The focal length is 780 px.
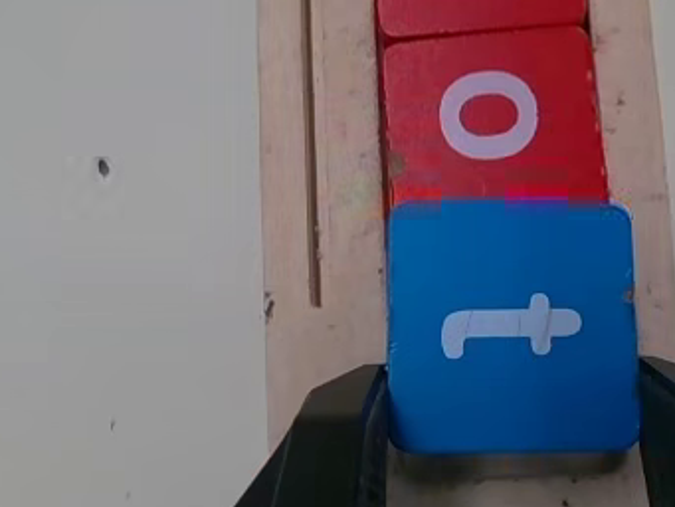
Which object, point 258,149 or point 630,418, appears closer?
point 630,418

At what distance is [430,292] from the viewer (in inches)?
3.70

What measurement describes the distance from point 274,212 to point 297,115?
0.02 m

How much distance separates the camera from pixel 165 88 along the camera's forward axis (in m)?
0.13

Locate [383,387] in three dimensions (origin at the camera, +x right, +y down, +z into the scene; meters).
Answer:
(0.006, 0.016, 0.092)

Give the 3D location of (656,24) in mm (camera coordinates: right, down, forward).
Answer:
(50, -36, 119)

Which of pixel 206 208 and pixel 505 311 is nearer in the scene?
pixel 505 311

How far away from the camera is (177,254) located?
125 millimetres

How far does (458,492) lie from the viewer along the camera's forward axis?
10.7cm

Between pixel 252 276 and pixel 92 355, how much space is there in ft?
0.10

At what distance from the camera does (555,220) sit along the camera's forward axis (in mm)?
93

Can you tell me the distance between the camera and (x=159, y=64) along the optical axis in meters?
0.13

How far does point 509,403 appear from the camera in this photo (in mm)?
90

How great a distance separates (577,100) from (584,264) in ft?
0.10

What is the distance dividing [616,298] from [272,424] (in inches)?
2.15

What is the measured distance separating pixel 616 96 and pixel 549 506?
0.206 ft

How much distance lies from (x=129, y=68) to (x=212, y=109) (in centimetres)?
1.7

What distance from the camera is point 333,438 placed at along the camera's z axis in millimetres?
76

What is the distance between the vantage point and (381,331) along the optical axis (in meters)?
0.11

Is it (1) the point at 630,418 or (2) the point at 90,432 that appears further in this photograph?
(2) the point at 90,432

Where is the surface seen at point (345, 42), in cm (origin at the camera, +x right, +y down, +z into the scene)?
(0.2, -3.3, 12.4)
